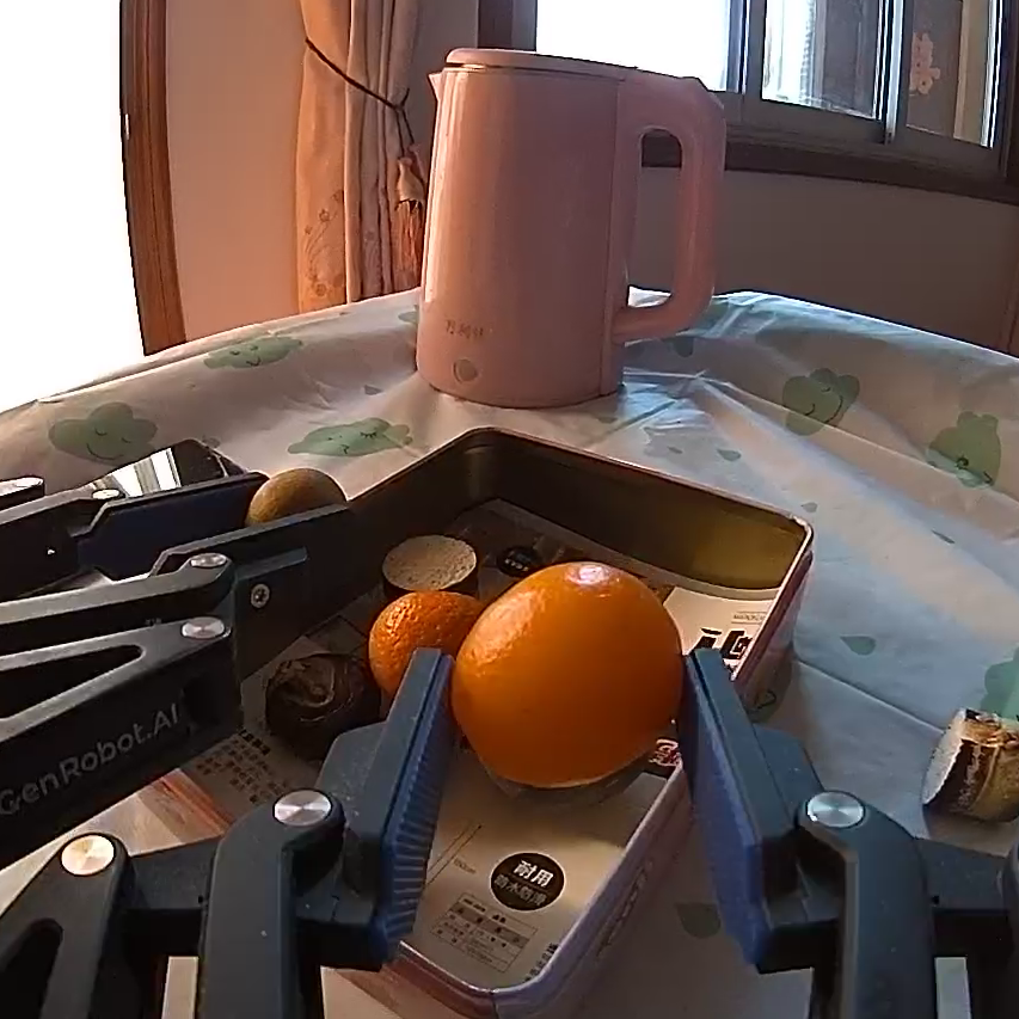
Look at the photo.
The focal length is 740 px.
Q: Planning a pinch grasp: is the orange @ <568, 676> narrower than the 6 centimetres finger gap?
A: yes
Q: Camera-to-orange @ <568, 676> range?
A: 10.7 centimetres
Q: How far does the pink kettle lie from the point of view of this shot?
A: 42.8 centimetres
